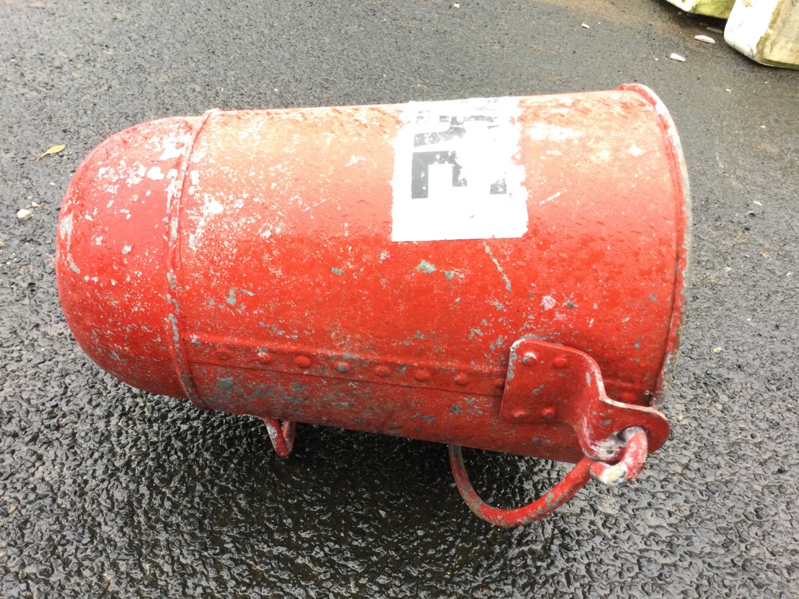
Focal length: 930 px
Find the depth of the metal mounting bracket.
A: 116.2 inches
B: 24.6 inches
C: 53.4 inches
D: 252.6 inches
B
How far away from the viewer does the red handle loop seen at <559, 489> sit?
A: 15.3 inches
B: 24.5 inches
B
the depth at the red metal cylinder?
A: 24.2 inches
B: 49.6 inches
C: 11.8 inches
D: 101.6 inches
A
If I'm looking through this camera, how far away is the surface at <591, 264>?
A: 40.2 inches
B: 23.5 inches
B
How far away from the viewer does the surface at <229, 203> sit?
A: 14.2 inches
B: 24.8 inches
B
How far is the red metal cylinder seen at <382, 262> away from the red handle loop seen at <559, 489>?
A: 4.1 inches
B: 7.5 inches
B
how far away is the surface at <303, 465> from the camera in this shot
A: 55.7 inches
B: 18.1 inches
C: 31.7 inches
C
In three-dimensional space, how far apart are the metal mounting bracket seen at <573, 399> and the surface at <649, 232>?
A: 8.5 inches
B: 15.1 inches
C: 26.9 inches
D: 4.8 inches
D
